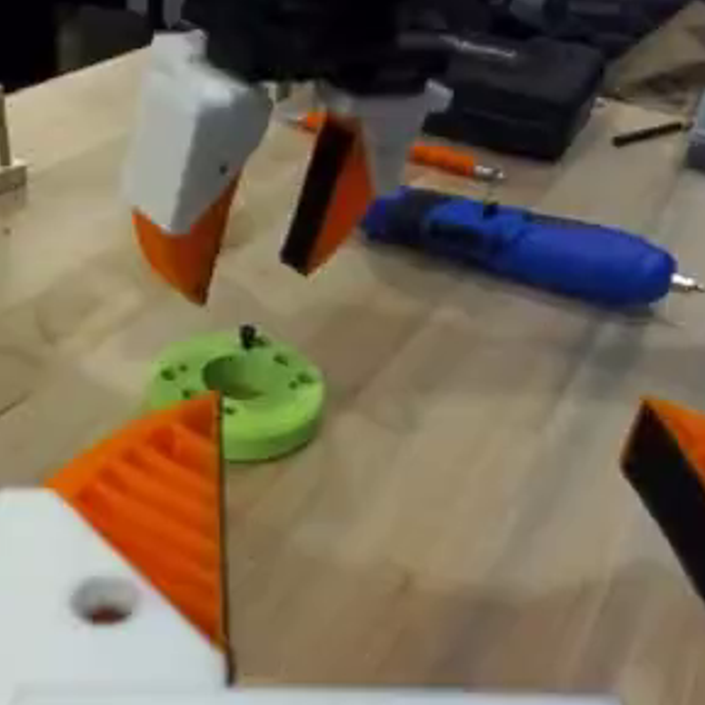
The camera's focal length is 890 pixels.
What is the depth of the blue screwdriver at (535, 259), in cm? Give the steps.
Actual span ≈ 4.6 cm
Opposite edges: (528, 285), (548, 214)
Span in the image = √((548 − 528)² + (285 − 214)²) = 74 px
Depth = focal length × actual span ÷ span in the image = 890 × 4.6 ÷ 74 = 55.3 cm
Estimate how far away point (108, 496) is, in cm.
15.8
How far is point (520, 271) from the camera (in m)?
0.572
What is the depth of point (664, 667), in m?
0.351
